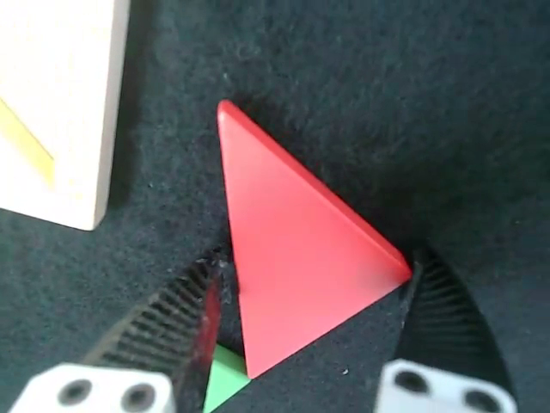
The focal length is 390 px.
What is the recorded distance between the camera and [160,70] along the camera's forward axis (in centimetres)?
8.9

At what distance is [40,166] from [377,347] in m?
0.115

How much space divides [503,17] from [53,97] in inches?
3.85

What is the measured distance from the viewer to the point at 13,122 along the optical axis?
0.310ft

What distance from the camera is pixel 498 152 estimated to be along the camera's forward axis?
9.4 centimetres

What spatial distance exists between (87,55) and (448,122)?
8.1cm

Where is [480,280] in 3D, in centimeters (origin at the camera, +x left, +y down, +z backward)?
(-6.2, 2.3, -11.5)

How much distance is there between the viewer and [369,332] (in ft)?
0.422

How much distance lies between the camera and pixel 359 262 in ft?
0.347

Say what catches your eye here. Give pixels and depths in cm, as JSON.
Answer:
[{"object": "red triangle", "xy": [292, 249], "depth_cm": 10.6}]

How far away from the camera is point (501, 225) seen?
0.104 metres

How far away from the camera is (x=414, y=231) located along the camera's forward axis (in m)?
0.107

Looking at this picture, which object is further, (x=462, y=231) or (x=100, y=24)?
(x=462, y=231)

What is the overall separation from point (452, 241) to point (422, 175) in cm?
2.3

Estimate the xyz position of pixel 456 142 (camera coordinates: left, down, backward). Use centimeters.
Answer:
(-4.4, -1.4, -9.3)

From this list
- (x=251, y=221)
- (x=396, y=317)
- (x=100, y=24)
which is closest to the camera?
(x=100, y=24)

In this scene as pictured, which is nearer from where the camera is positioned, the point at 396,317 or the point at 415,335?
the point at 415,335

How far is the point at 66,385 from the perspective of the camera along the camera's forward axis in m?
0.074
